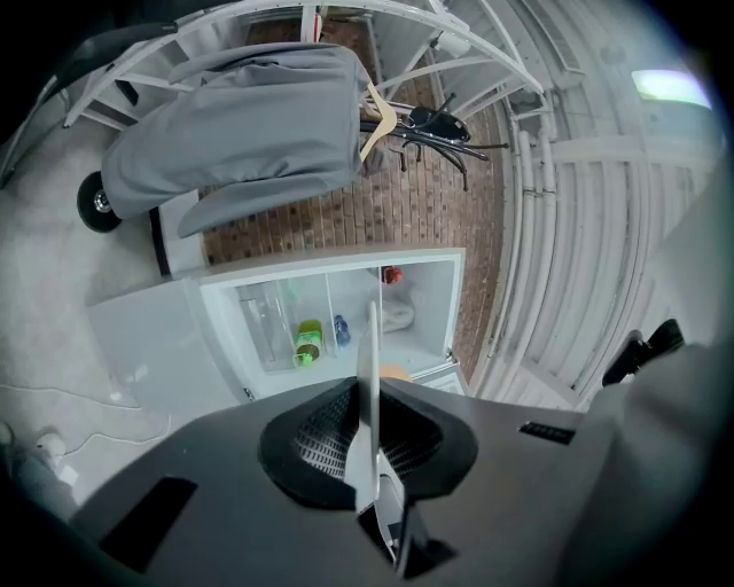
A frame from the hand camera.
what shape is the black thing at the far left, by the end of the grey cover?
Round, like a wheel
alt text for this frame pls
Wrist-camera view of a gripper in front of an open white compartment holding a few items, with a grey-covered object and brick-patterned surface beyond.
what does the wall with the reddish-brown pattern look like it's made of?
It looks like brick, or a covering with a brick pattern.
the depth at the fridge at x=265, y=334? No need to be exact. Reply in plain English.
Its depth is about 58 cm.
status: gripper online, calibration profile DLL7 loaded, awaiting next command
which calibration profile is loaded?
The loaded calibration profile is DLL7.
